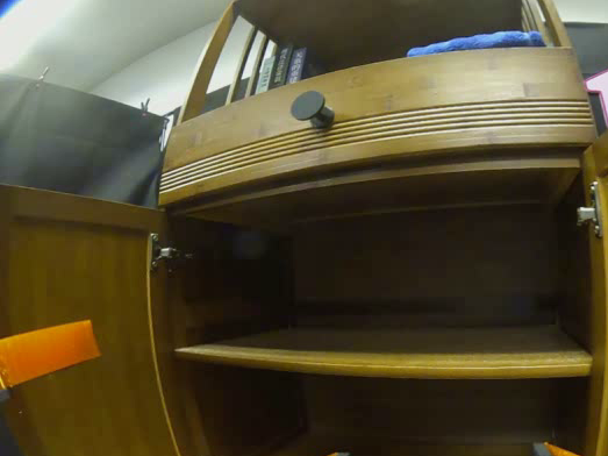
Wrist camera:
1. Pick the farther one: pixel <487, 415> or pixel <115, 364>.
pixel <487, 415>
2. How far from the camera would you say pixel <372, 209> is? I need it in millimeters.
605
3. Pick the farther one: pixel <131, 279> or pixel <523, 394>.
pixel <523, 394>
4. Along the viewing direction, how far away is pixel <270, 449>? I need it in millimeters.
635
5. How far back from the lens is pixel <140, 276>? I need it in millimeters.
491
